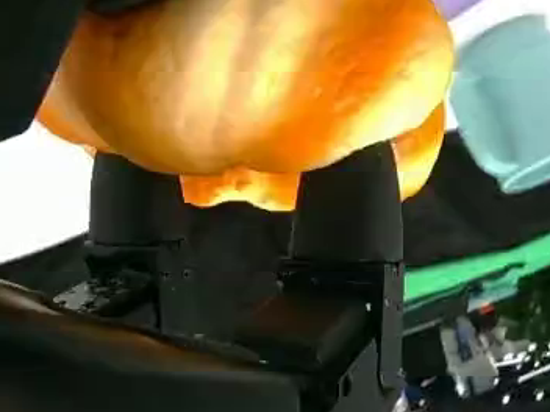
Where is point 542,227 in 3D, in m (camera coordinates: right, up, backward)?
(0.396, -0.031, -0.882)

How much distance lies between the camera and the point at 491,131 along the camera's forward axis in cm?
38.1

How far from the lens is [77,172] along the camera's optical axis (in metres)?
0.398

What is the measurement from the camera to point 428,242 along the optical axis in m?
0.876

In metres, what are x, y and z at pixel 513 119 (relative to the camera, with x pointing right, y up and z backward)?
(0.149, 0.054, -0.376)

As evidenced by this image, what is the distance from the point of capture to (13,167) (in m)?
0.363

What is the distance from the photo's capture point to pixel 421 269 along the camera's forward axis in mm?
873

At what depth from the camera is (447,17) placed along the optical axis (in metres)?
0.305

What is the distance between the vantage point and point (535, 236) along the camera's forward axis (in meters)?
0.881

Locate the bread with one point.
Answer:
(261, 58)

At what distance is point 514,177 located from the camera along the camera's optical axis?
15.27 inches
